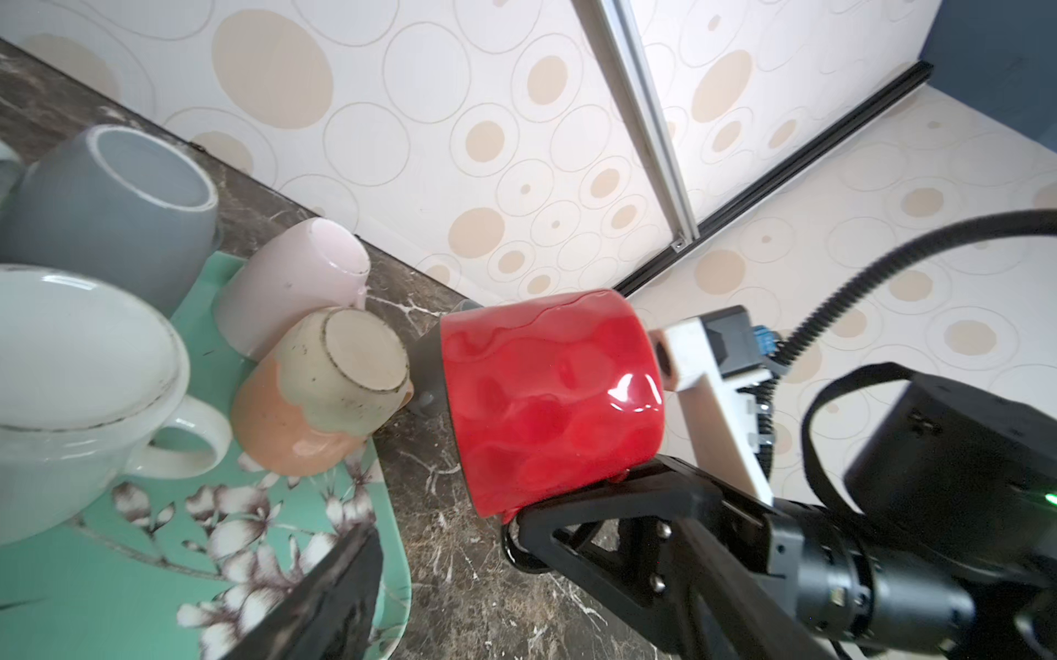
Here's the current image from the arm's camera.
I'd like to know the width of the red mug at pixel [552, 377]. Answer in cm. 8.3 centimeters
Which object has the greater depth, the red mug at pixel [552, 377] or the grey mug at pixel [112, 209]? The grey mug is further.
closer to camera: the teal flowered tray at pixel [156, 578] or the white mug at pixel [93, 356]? The white mug, by the look of it.
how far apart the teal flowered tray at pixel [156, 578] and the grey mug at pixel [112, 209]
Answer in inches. approx 6.8 inches
